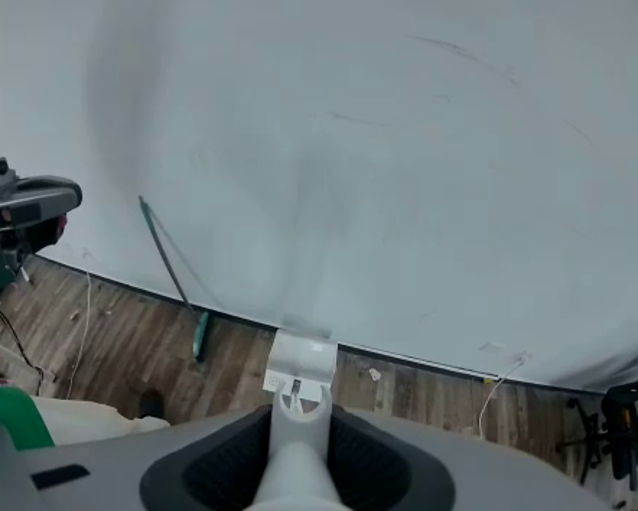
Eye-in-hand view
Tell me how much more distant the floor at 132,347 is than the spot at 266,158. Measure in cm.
45.2 centimeters
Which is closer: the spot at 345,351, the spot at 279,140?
The spot at 279,140
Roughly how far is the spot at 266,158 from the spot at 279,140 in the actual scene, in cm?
5.3 centimeters
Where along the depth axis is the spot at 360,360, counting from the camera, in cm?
104.5 centimeters
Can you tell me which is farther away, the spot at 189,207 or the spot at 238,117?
The spot at 189,207
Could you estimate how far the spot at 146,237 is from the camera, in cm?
76.0 centimeters
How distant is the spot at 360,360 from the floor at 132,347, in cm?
131.5 centimeters
